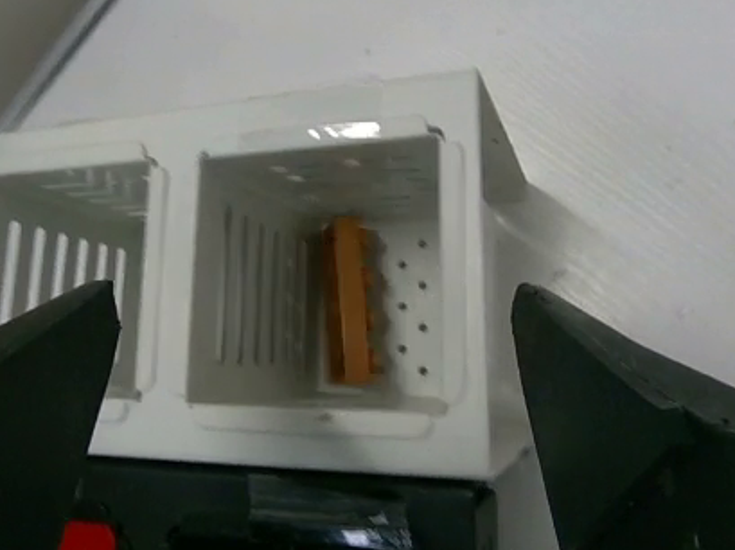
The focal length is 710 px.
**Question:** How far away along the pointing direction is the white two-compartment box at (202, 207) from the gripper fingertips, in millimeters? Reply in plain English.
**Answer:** Looking down the gripper's axis, the fingertips are behind the white two-compartment box at (202, 207) by 57 millimeters.

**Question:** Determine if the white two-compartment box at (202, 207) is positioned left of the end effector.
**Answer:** yes

